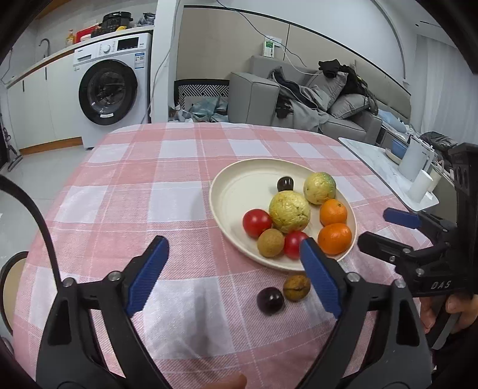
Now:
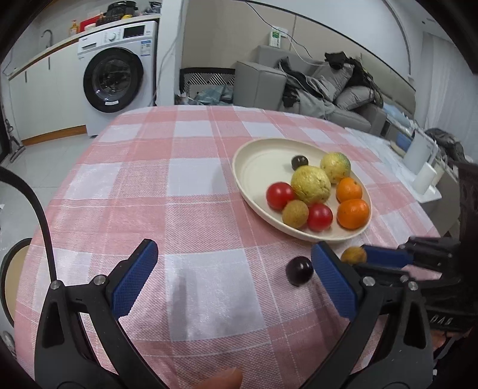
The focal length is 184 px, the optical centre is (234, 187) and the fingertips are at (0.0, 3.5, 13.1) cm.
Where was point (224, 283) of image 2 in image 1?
[196, 309]
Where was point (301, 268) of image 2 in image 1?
[271, 299]
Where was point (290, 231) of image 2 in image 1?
[262, 261]
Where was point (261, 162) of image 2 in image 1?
[243, 184]
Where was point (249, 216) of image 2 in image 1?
[226, 244]
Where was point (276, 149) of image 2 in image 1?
[259, 170]
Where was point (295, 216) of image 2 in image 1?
[268, 247]
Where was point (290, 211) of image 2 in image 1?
[264, 240]
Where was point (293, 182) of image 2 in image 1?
[270, 209]
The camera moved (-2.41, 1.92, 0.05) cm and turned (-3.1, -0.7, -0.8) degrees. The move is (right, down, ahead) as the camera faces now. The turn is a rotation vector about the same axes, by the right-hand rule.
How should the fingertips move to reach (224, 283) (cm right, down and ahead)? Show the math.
Match in image 1: (196, 309)
Lens distortion: too large to triangulate
Estimated depth ≈ 13.6 cm
Right of the camera ≈ -0.8 cm
Down from the camera ≈ 7.8 cm
Offset = (right, down, depth) - fingertips = (-0.8, 7.8, 13.6) - (0.0, 3.5, 13.1) = (-0.8, 4.3, 0.5) cm
Between the fingers? no
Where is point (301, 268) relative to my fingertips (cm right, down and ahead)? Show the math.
Match in image 1: (271, 299)
Lens distortion: too large to triangulate
Estimated depth ≈ 13.0 cm
Right of the camera ≈ 5.4 cm
Down from the camera ≈ 6.5 cm
Offset = (right, down, depth) - fingertips = (5.4, 6.5, 13.0) - (0.0, 3.5, 13.1) = (5.4, 3.0, -0.1) cm
Between the fingers? no
